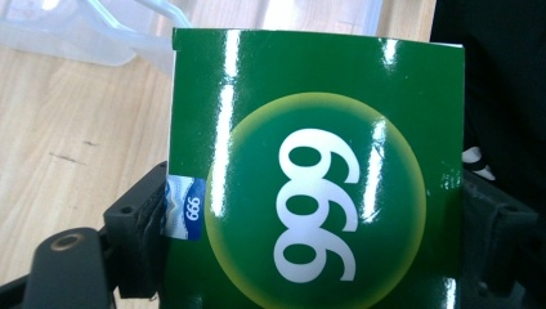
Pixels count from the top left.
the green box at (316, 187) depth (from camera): 7.1 cm.
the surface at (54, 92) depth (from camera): 28.6 cm.
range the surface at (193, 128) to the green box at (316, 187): 3.5 cm.
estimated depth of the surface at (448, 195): 7.2 cm.
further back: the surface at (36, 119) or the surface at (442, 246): The surface at (36, 119).
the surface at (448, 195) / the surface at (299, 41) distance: 5.6 cm.
